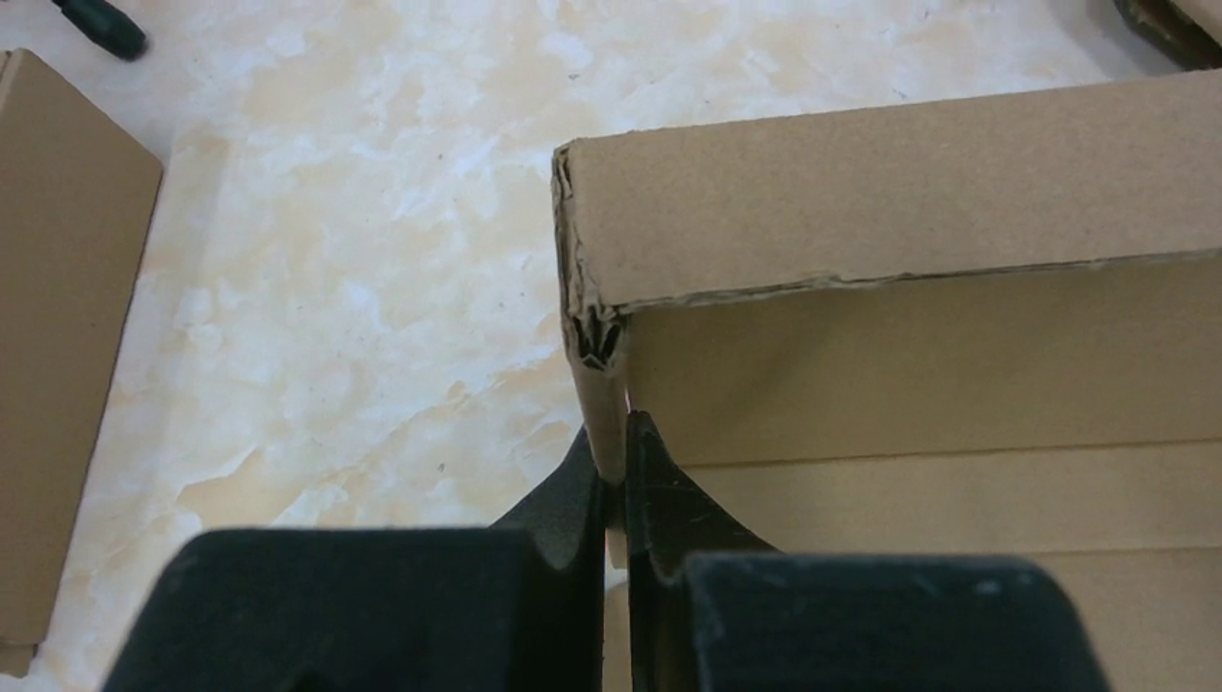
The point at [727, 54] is 0 mm above the tabletop.
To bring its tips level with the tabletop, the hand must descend 50 mm.
